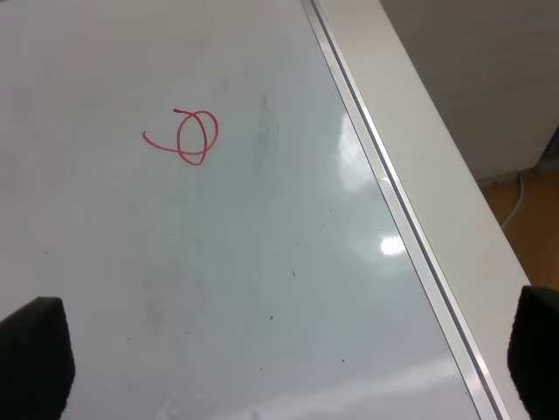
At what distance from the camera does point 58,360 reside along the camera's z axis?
102 millimetres

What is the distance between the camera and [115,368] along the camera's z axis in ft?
1.173

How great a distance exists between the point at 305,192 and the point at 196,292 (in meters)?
0.125

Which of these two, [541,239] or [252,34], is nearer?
[252,34]

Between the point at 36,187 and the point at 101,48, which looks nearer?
the point at 36,187

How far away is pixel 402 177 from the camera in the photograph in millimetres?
449

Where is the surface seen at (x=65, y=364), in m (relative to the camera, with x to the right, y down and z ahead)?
(-0.042, 0.030, 0.105)

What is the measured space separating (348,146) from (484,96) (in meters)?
0.647

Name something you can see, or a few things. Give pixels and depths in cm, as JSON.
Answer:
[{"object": "cream table", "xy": [437, 131], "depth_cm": 47.9}, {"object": "red note", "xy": [188, 135], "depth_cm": 48.1}]

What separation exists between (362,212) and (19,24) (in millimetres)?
430

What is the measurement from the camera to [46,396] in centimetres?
9.7

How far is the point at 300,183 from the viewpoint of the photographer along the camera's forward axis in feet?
1.466

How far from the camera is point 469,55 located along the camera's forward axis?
88.9 centimetres

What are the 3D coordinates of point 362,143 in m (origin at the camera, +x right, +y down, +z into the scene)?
(0.076, -0.063, 0.472)

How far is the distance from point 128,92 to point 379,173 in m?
0.253

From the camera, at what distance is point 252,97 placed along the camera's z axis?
0.510 m

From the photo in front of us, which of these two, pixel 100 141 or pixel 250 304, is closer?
pixel 250 304

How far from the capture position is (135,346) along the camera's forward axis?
0.366 m
